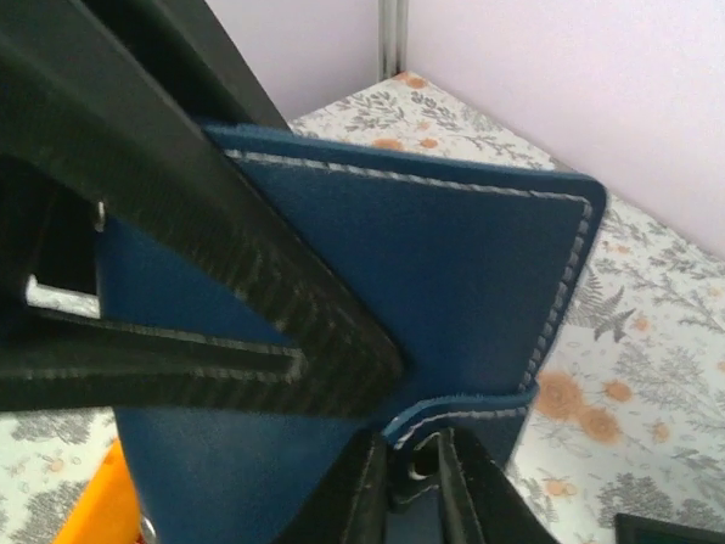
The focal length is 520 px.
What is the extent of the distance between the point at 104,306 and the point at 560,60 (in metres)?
0.600

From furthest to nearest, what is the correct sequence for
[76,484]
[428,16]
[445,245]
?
[428,16] > [76,484] > [445,245]

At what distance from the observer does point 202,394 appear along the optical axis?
87mm

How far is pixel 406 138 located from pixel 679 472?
471 mm

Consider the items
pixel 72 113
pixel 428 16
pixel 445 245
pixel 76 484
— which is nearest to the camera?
pixel 72 113

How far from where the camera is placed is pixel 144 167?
2.51 inches

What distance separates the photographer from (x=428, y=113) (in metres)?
0.698

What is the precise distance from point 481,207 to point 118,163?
4.8 centimetres

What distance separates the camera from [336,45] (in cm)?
71.5

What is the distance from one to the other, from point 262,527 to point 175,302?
5.1cm

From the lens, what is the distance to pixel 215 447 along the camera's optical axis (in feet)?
0.330

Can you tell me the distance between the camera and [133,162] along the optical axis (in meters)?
0.063

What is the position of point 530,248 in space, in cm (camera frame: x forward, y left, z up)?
(8.0, -2.7, 0.4)

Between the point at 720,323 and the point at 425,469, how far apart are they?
20.45 inches

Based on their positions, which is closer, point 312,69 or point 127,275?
point 127,275

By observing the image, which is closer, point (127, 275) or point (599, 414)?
point (127, 275)

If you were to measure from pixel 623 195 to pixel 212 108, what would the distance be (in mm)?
602

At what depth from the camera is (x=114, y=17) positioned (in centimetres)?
8.2

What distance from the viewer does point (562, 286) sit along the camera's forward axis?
84mm

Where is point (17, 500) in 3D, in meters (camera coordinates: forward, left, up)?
(0.399, 0.248, -0.165)

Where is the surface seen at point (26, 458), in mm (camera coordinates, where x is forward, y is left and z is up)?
(418, 254, -141)

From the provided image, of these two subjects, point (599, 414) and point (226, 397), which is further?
point (599, 414)

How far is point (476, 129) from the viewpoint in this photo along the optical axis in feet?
2.213
